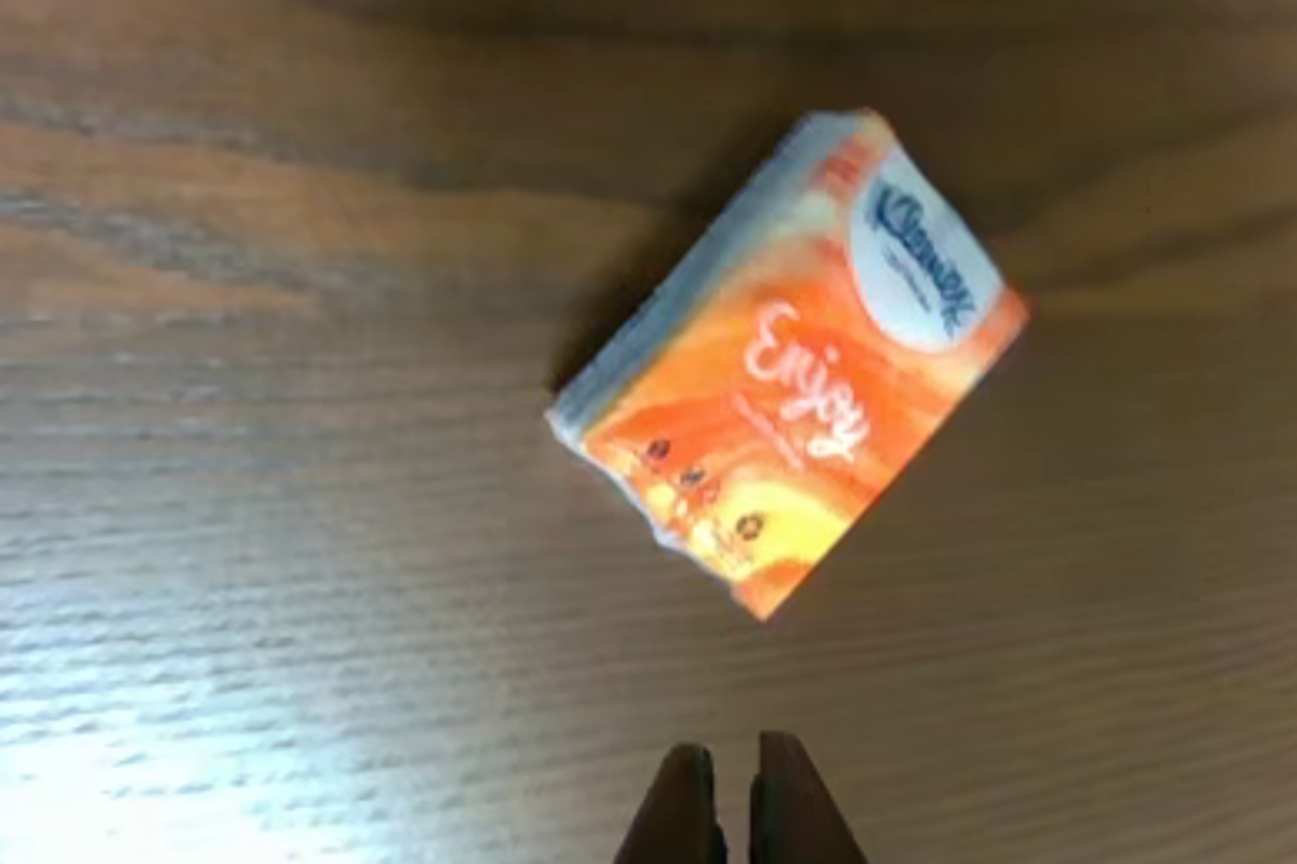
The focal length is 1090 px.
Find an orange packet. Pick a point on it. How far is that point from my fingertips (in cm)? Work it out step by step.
Where the fingertips would meet: at (708, 833), depth ≈ 9.5 cm
Orange packet: at (775, 385), depth ≈ 17.8 cm
Forward = object depth − fingertip depth = 17.8 − 9.5 = 8.3 cm
Right of the fingertips ≈ 1.1 cm
Down from the fingertips ≈ -4.3 cm
Total distance = √(forward² + right² + down²) = √(8.3² + 1.1² + (-4.3)²) = 9.4 cm
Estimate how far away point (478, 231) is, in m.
0.186
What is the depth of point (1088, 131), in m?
0.226
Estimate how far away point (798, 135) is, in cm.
19.2
